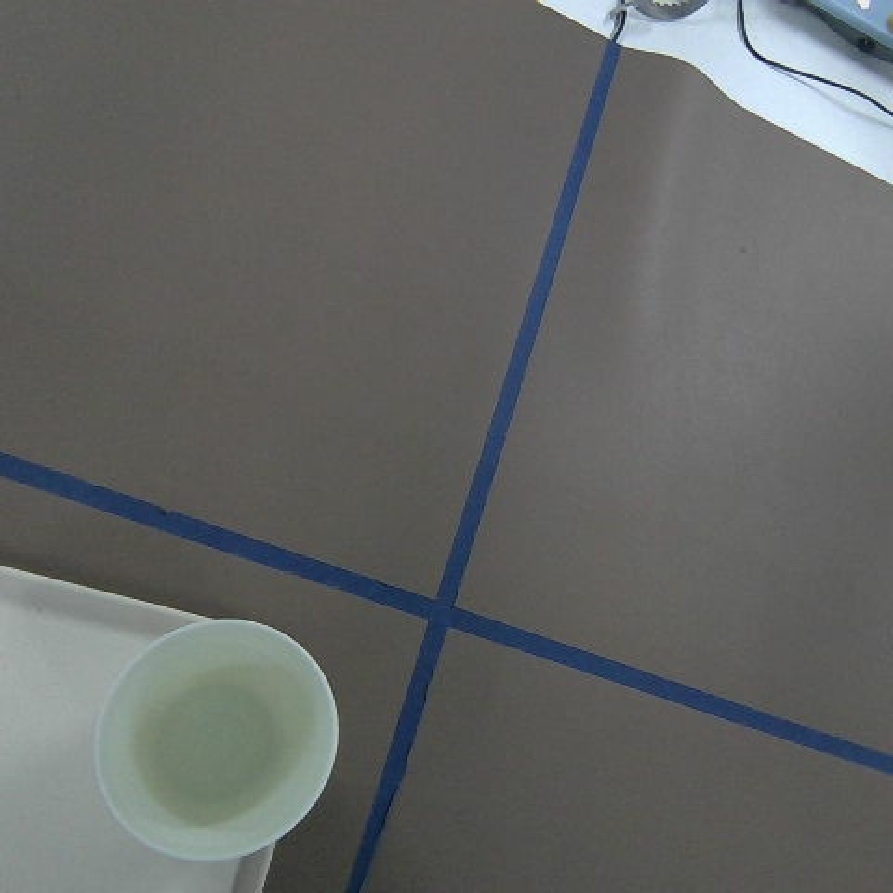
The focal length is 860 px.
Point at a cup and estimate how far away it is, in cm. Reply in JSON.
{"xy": [214, 735], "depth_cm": 35.6}
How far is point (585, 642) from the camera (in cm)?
43.1
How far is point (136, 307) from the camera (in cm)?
40.8
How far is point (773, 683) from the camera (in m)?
0.461
